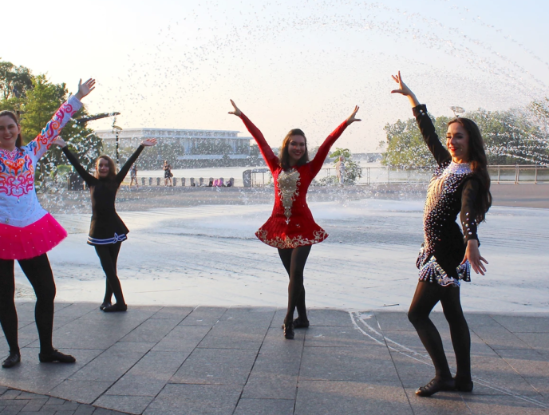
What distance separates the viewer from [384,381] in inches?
175

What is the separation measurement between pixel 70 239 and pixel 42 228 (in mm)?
8672

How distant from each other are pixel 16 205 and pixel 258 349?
218cm

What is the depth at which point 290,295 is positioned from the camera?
5.51 metres

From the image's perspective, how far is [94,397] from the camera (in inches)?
165

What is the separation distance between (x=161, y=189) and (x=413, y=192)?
13.7 m

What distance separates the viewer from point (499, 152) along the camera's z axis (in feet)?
148

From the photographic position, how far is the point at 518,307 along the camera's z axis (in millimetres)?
6972

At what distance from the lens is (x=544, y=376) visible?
4.54 m

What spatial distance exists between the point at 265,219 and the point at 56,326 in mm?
10963

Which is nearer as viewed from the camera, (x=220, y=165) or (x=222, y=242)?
(x=222, y=242)

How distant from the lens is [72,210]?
21910 mm

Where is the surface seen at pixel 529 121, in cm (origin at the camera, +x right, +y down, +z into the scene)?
(665, -224, 1639)

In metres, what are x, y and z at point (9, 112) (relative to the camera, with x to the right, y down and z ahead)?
(-1.96, -0.70, 4.67)

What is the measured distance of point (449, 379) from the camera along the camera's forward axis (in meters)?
4.18

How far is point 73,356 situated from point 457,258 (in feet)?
9.93

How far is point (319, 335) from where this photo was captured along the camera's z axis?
563 centimetres

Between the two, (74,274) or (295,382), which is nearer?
(295,382)

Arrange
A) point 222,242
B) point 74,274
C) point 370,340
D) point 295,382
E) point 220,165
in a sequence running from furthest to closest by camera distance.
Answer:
point 220,165
point 222,242
point 74,274
point 370,340
point 295,382

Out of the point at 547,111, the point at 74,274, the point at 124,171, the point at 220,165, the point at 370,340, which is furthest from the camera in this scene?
the point at 220,165

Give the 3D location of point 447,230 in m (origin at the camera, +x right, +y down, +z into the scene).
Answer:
(1.10, 0.14, 4.04)

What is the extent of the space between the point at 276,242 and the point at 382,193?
22428 millimetres

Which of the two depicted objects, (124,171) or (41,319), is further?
(124,171)
